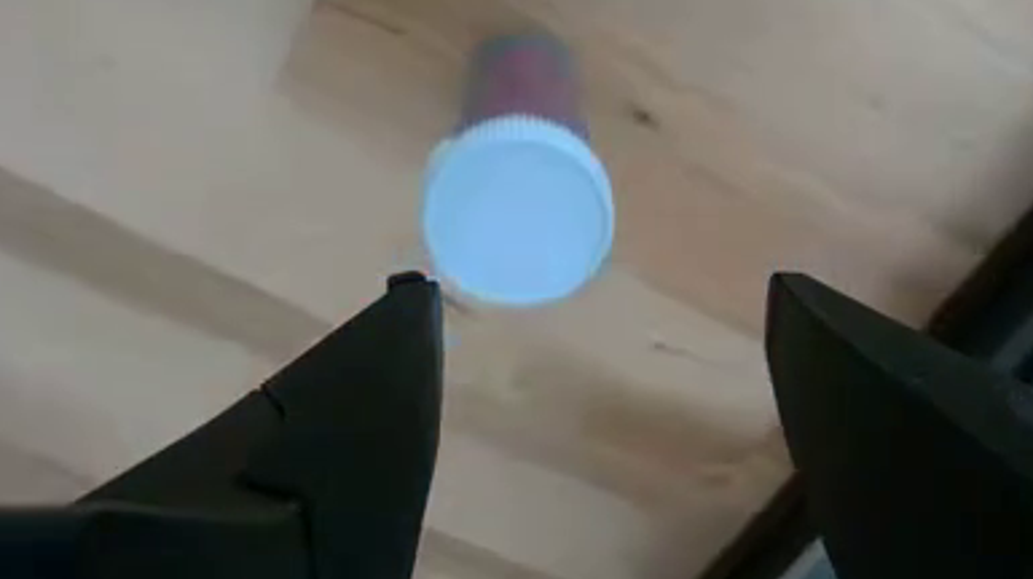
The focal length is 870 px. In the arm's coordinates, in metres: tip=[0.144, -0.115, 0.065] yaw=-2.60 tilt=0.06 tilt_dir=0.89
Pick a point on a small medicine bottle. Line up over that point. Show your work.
Small medicine bottle: at (519, 180)
Going straight down, the gripper lands at: (612, 122)
Error right in the image: about -0.014 m
Error up in the image: about 0.011 m (measured parallel to the ground, though from here the point appears below the landing spot)
Image right, in the arm's axes = (cos(yaw), sin(yaw)) = (cos(-2.60), sin(-2.60)) = (-0.857, -0.516)
Image up, in the arm's axes = (-sin(yaw), cos(yaw)) = (0.516, -0.857)
Move = error right * image right + error up * image up = -0.014 * (-0.857, -0.516) + 0.011 * (0.516, -0.857) = (0.018, -0.002) m
New position = tip + move = (0.144, -0.115) + (0.018, -0.002) = (0.162, -0.117) m
Length of the move = sqrt(0.018^2 + (-0.002)^2) = 0.018 m
Lined up to begin with (within 0.02 m)? 0.018 < 0.02, so yes
